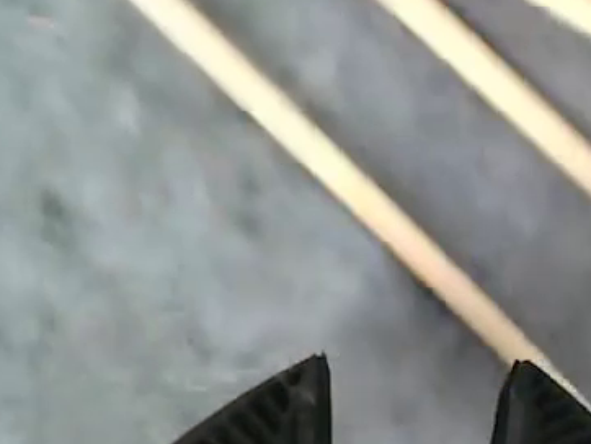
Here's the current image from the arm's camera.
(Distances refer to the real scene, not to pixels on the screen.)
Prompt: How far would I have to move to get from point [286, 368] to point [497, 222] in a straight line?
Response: Around 0.048 m

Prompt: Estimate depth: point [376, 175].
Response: Around 0.128 m

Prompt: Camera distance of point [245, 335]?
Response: Around 0.138 m

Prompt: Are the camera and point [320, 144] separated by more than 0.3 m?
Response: No

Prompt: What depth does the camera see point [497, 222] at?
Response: Around 0.129 m

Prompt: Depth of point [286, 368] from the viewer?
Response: Around 0.139 m

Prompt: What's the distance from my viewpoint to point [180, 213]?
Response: Around 0.132 m

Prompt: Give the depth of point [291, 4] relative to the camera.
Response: Around 0.122 m

